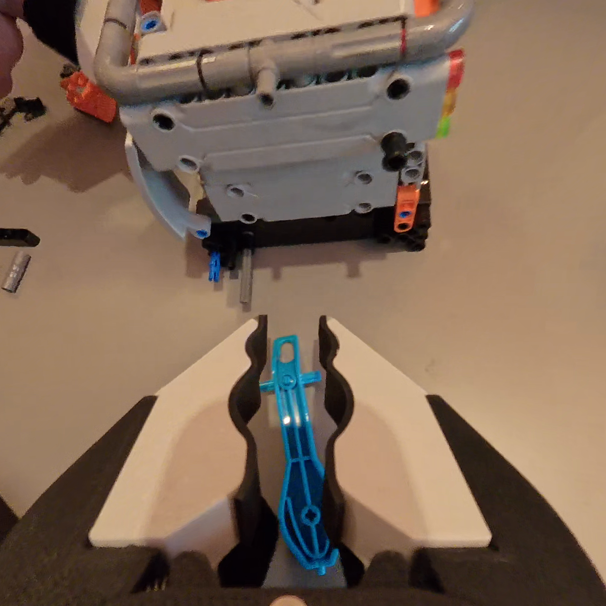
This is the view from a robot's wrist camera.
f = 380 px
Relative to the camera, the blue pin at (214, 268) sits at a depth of 19.3 centimetres.
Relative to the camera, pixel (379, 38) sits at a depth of 10.3 centimetres.
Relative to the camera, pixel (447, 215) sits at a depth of 19.6 centimetres.
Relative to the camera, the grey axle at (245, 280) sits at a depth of 19.5 centimetres.
